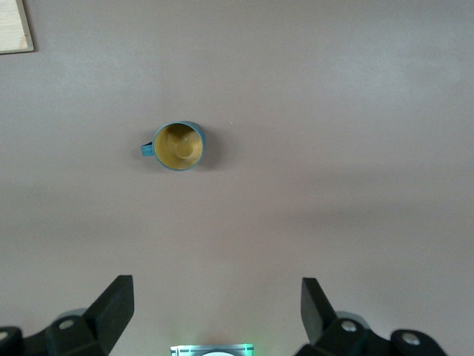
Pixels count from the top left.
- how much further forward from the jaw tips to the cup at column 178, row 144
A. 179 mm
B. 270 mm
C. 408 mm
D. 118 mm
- C.
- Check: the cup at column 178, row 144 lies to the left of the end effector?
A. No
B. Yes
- B.
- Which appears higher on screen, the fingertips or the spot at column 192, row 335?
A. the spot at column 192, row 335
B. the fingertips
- B.
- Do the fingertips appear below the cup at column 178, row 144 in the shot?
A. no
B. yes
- B.
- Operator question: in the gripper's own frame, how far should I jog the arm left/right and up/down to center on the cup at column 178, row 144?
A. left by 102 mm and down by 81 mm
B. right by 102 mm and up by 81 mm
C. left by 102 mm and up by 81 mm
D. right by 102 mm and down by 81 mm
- C.
